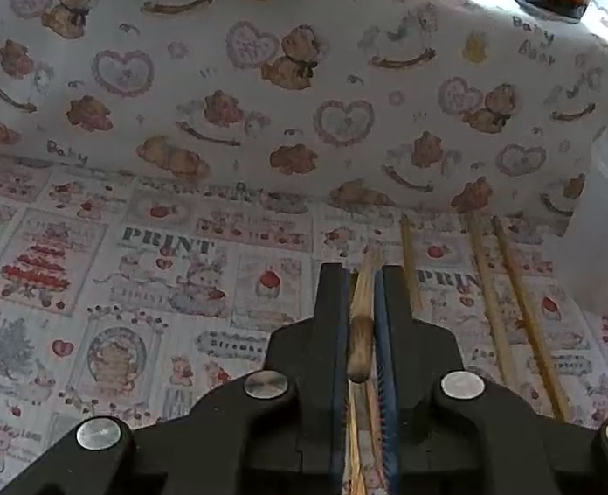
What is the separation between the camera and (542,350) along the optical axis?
28.6 centimetres

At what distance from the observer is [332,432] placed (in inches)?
3.01

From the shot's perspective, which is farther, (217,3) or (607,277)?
(607,277)

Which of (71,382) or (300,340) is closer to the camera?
(300,340)

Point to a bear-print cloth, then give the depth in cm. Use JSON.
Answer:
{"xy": [183, 73], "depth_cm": 28.4}

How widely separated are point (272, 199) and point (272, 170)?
2.3cm

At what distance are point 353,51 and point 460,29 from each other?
2.57 inches

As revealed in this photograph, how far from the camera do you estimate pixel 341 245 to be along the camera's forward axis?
1.085 feet

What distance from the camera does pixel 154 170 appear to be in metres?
0.336

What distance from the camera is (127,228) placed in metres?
0.304

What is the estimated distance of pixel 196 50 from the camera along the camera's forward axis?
0.276 meters

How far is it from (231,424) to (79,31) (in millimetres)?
263

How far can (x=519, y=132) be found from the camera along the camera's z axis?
331 mm

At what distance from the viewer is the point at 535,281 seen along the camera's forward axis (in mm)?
334

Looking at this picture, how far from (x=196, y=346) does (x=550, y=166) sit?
10.55 inches

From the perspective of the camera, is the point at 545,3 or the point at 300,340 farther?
the point at 545,3

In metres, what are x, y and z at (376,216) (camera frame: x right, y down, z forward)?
(0.049, -0.021, 0.359)

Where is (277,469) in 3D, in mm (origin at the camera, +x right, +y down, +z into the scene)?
(-4, 32, 72)
